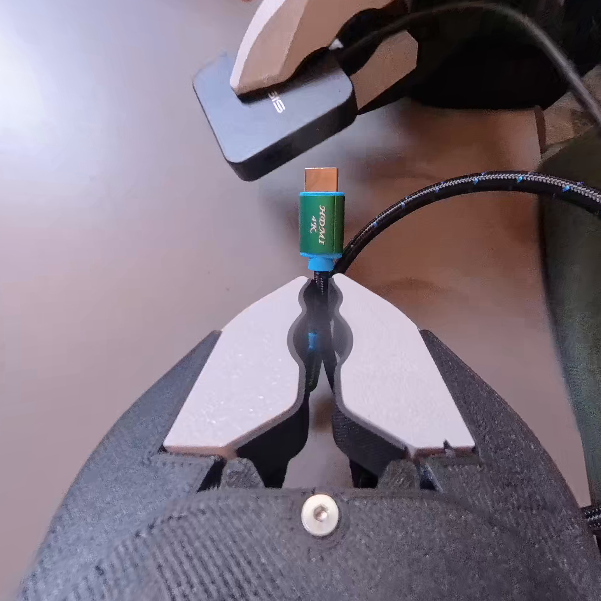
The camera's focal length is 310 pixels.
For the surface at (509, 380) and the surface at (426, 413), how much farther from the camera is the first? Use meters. 0.143 m
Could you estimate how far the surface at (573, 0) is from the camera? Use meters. 0.125 m
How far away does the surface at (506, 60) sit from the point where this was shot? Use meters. 0.239 m
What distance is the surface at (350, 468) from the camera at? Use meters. 0.175 m
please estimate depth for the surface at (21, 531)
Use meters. 0.142 m
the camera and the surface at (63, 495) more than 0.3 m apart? no
